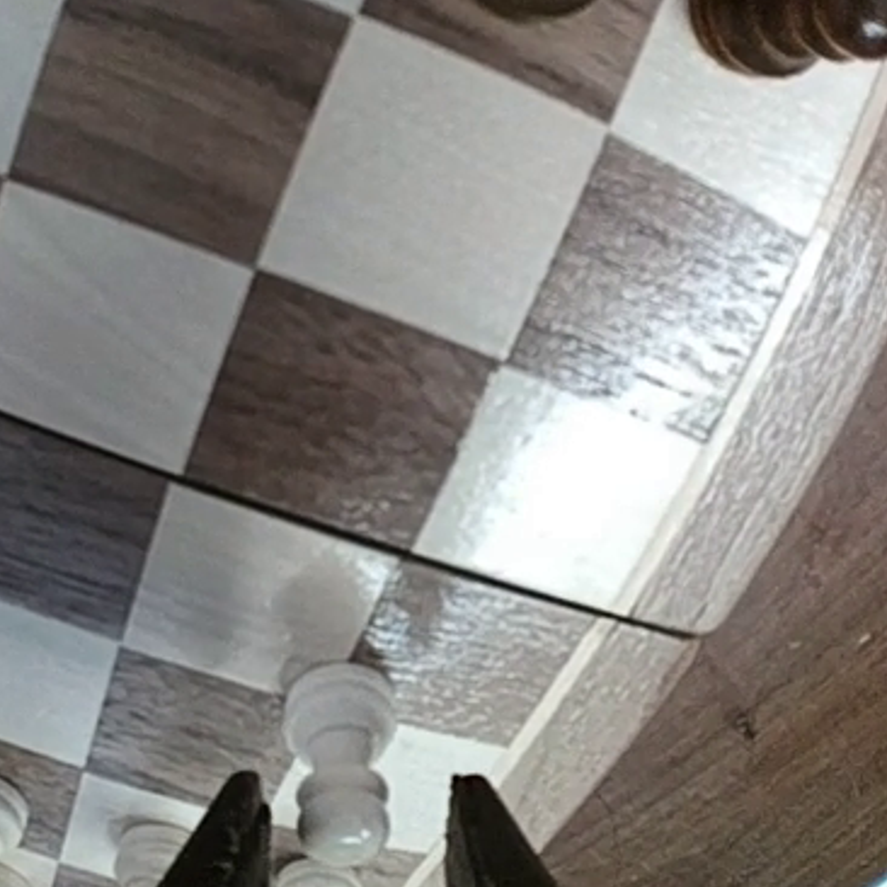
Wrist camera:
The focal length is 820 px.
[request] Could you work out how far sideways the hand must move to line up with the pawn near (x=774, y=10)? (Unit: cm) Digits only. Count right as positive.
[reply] 4.1
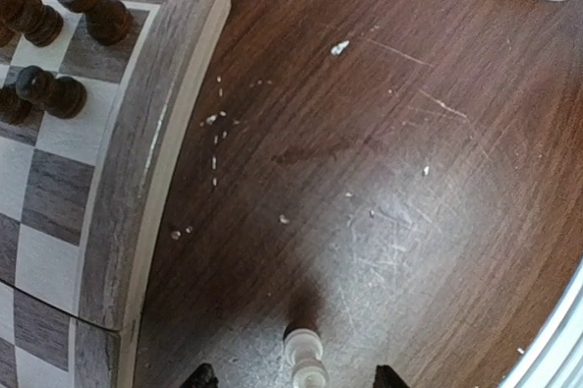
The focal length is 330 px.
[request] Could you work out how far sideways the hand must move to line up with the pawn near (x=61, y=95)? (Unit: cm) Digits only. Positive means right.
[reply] -7.8
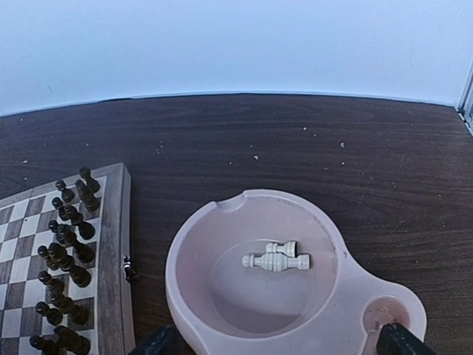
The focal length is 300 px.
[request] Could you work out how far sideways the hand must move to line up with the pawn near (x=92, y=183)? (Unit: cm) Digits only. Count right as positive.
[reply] -20.9
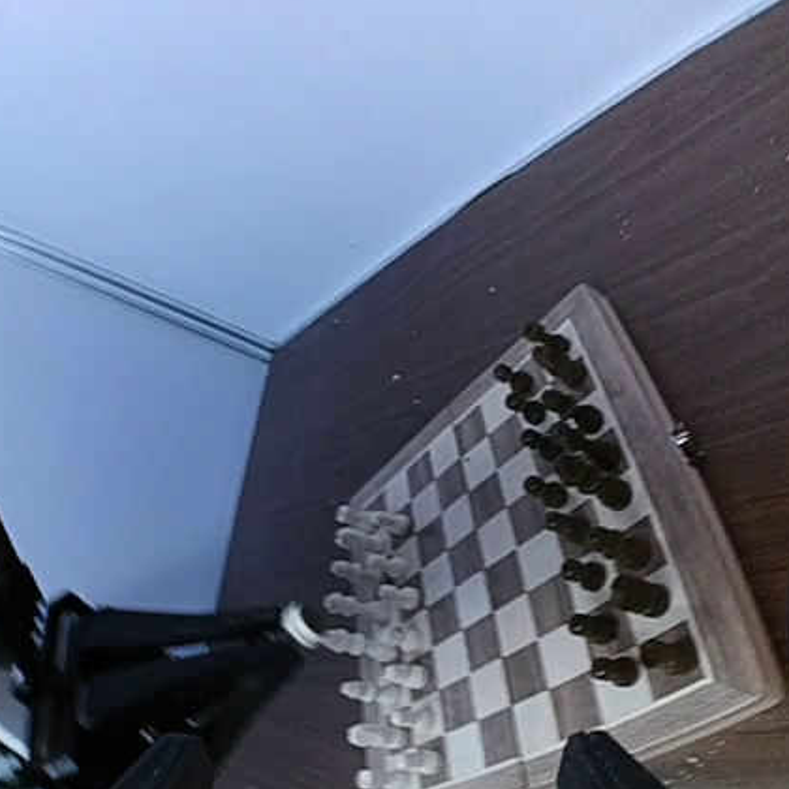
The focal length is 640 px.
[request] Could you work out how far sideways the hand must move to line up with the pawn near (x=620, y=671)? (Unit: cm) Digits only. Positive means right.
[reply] 11.5
